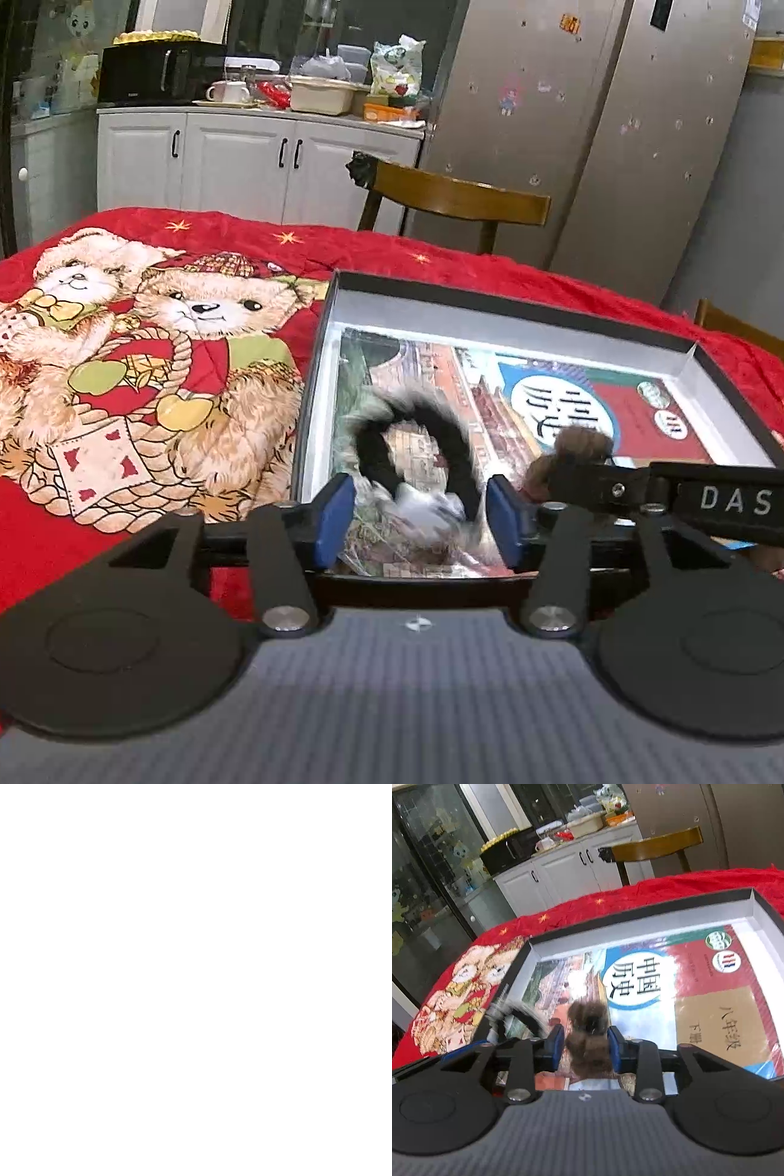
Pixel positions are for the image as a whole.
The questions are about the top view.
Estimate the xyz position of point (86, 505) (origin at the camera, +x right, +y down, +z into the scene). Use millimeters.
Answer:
(-140, 52, 167)

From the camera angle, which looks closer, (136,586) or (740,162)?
(136,586)

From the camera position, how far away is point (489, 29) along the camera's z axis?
0.912 metres

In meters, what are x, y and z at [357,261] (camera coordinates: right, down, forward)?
(-0.034, -0.126, 0.421)

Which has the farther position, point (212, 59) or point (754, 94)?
point (212, 59)

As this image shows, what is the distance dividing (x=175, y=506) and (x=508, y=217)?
95.5cm

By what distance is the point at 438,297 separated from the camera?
1.025 ft

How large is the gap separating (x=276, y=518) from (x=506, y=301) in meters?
0.265

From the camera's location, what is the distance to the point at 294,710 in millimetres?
43

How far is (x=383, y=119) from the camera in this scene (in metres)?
1.505

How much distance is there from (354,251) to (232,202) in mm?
1428

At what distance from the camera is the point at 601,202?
1.196 m

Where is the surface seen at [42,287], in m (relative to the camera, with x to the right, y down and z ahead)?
(-0.291, -0.083, 0.282)

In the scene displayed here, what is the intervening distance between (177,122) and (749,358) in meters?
1.880

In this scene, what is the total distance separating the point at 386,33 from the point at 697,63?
130.7cm

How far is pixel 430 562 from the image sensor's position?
0.172 meters

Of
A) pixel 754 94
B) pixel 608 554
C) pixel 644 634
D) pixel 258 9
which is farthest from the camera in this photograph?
pixel 258 9

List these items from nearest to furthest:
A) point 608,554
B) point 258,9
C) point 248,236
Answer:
point 608,554 → point 248,236 → point 258,9

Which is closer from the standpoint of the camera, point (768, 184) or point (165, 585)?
point (165, 585)

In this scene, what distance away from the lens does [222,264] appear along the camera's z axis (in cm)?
36.6

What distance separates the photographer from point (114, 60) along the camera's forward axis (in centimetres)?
118.3

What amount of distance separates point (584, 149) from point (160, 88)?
1.561 meters

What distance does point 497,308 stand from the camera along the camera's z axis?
0.320 m
